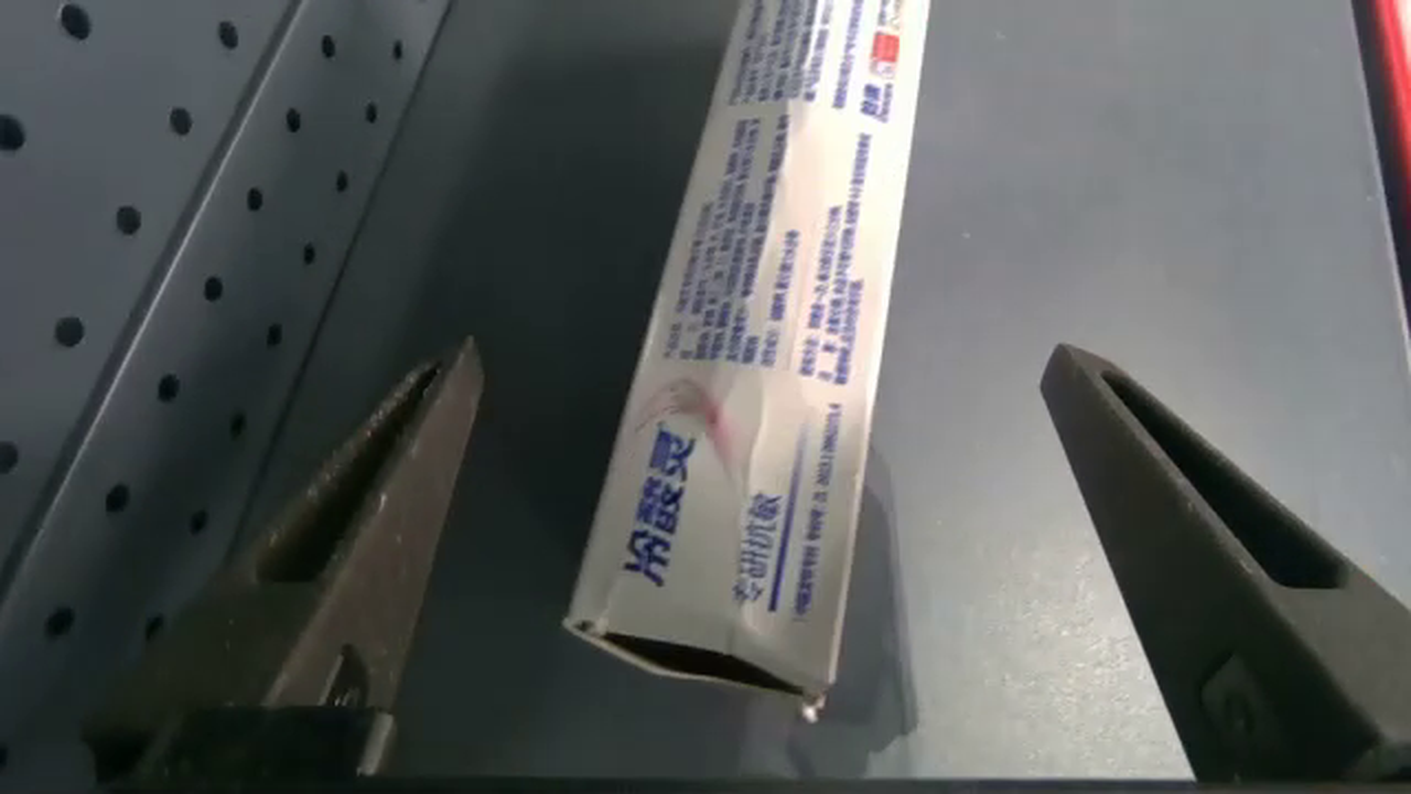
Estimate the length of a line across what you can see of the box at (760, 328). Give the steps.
Actual span ≈ 4.1 cm
Opposite edges: (656, 299), (881, 363)
Span in the image = √((881 − 656)² + (363 − 299)²) = 234 px
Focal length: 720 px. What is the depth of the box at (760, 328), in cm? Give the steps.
Depth = focal length × actual span / span in the image = 720 × 4.1 / 234 = 12.6 cm
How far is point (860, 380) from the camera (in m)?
0.12
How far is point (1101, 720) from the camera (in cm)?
14.6
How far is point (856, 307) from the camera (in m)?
0.12
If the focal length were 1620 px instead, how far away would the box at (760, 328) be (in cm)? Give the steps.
Depth = focal length × actual span / span in the image = 1620 × 4.1 / 234 = 28.4 cm
